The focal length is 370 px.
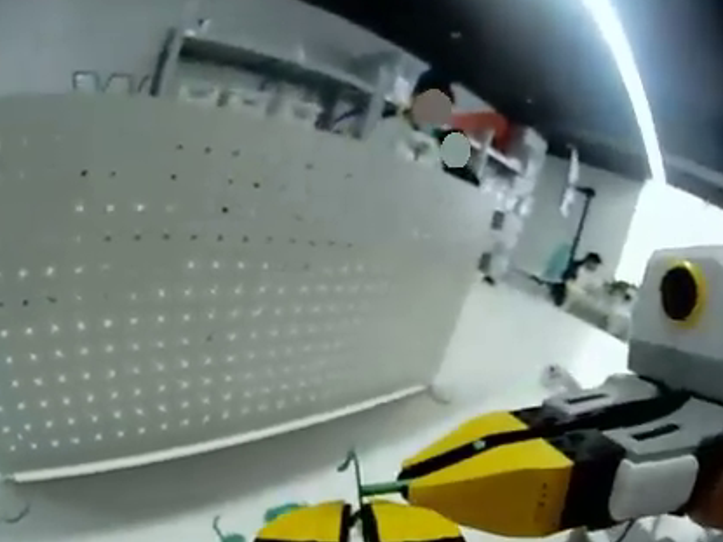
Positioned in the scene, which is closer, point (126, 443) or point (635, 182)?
point (126, 443)

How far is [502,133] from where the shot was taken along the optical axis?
14.492 ft

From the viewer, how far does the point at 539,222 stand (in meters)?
4.80

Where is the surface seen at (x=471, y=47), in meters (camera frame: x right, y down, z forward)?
(1.026, -2.146, 2.939)

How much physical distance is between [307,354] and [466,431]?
0.34 m

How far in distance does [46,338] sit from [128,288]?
92mm

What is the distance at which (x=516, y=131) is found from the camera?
14.668 ft

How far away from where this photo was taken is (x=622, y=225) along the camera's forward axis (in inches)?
163.00

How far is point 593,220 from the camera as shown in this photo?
4.44m

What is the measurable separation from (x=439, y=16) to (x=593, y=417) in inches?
132.17

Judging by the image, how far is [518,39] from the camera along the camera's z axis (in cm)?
255.8

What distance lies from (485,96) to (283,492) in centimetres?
452.7

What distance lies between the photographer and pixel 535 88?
10.831 feet

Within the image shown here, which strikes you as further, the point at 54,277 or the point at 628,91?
the point at 628,91

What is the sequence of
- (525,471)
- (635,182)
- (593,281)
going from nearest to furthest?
(525,471)
(593,281)
(635,182)

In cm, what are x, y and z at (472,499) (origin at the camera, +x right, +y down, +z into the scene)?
(3.2, 6.2, 8.5)

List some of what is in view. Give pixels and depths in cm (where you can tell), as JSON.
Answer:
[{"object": "thin metal hook", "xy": [363, 488]}, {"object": "large white pegboard", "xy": [190, 286], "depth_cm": 31.5}]

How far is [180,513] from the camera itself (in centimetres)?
28.1
